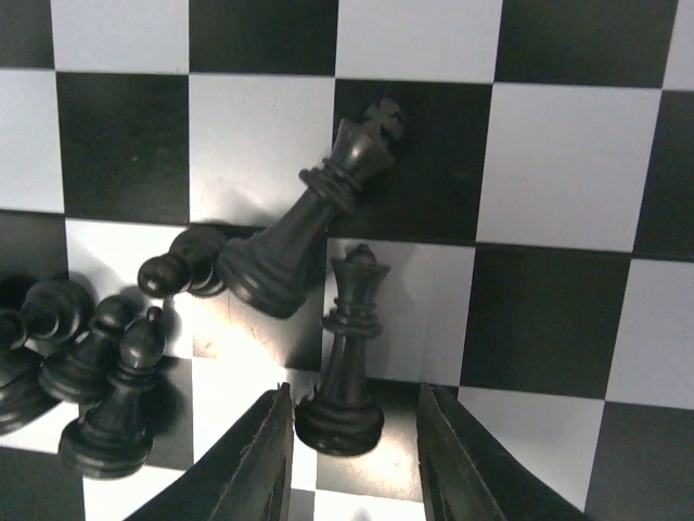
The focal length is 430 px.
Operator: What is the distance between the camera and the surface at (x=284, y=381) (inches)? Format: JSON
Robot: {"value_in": 3.9}
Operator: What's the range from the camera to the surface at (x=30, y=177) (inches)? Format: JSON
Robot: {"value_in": 3.9}
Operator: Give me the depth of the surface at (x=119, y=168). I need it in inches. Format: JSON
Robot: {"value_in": 3.8}
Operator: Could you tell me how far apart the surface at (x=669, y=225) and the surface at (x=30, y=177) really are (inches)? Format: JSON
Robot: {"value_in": 5.5}
